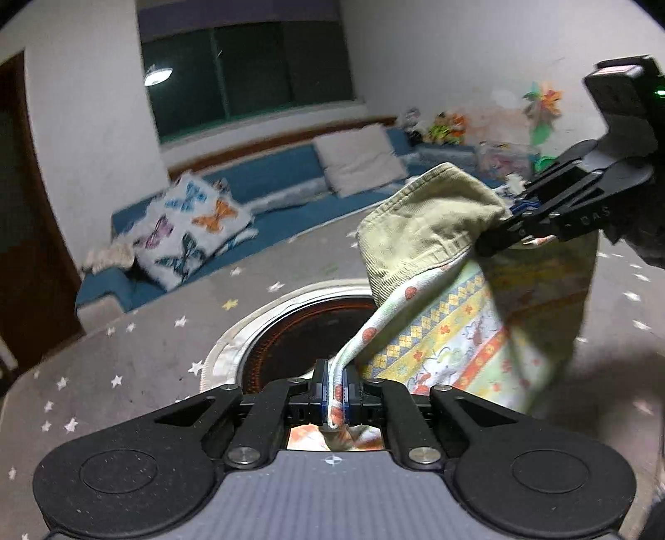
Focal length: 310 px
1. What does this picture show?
A black gripper and another black robotic arm are at a patterned cloth above a grey table with white stars, with a blue sofa and cushions in the background.
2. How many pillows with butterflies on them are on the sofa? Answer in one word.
One
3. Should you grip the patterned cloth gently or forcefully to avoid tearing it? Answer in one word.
Gently
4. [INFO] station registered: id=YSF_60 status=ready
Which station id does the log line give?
The station id is YSF_60.
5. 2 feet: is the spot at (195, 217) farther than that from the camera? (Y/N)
Y
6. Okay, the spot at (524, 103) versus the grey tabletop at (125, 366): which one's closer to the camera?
the grey tabletop at (125, 366)
